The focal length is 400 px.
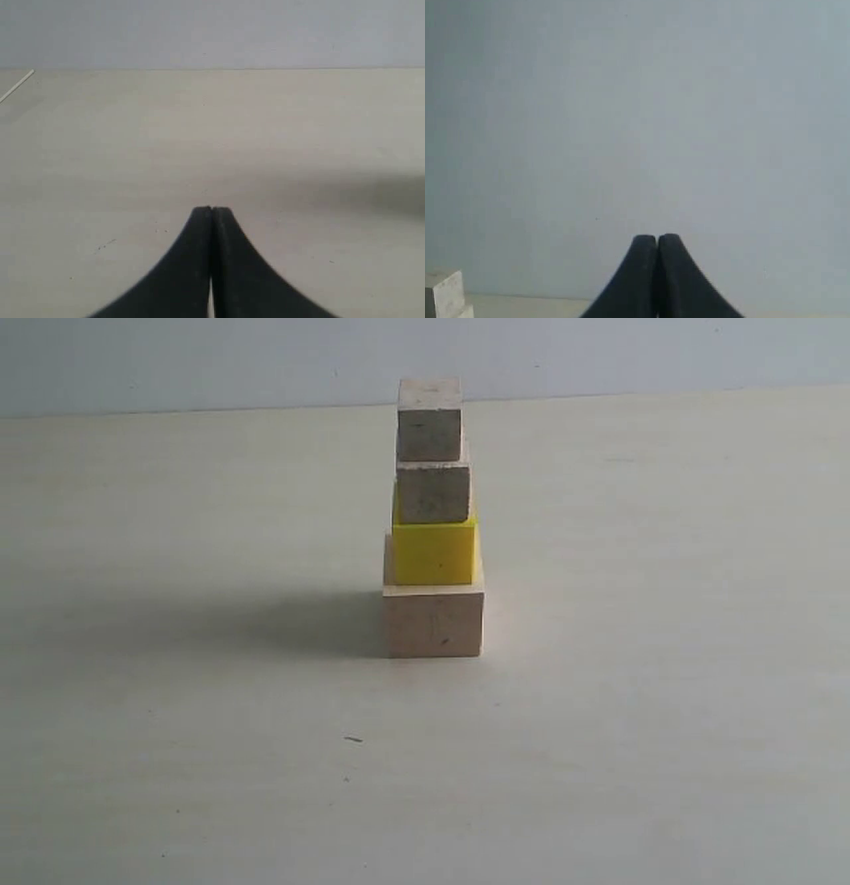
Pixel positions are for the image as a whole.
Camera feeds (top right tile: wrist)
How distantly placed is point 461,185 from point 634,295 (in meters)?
0.765

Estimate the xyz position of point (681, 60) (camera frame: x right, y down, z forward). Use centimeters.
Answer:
(7.4, -16.6, 65.8)

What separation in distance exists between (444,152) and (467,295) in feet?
0.941

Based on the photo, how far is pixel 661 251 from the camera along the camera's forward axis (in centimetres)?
10.3

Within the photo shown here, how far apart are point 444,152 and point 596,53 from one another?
34.6 centimetres

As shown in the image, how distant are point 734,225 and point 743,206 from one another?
0.038 metres

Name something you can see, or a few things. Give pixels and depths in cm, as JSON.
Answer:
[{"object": "smallest wood cube", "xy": [430, 298], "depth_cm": 36.3}]

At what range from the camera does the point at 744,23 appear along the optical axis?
0.630m

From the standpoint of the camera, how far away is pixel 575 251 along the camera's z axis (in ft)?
2.505

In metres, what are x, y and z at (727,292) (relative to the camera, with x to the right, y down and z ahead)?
(0.165, 0.243, 0.725)

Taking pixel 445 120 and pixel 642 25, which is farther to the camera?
pixel 445 120

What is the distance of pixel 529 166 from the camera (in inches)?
29.25

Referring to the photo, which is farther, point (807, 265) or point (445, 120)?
point (445, 120)

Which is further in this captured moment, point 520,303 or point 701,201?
point 520,303

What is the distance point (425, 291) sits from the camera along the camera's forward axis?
36.3cm

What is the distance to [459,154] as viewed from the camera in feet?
2.493

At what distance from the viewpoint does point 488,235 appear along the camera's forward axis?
2.577ft

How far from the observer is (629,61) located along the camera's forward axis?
673 mm
